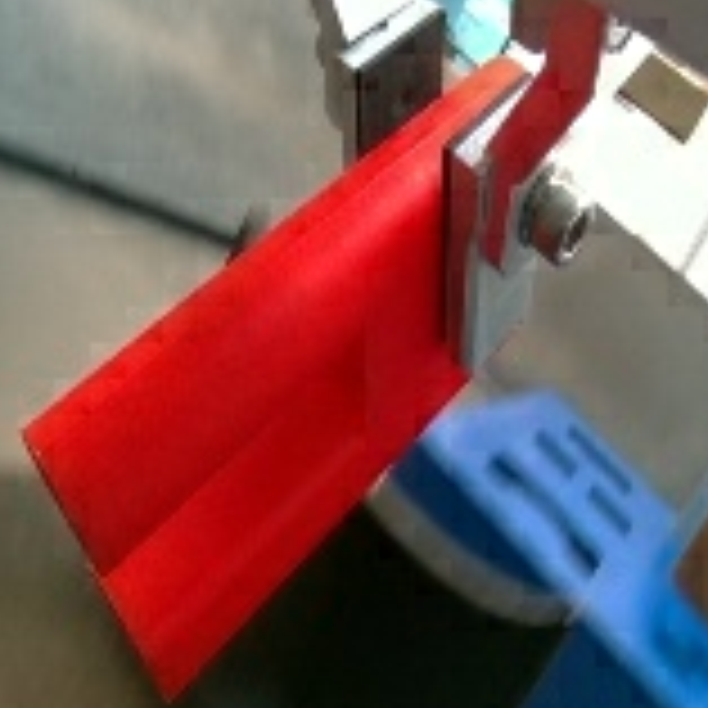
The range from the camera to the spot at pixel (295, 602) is 17.9 cm.
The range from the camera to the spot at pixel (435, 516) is 24.3 cm.
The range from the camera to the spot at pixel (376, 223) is 12.8 cm.
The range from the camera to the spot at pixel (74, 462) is 10.3 cm.
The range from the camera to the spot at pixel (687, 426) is 52.4 cm.
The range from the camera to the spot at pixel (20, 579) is 16.1 cm.
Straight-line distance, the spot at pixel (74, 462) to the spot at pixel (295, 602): 8.7 cm.
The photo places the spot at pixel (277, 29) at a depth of 49.7 cm.
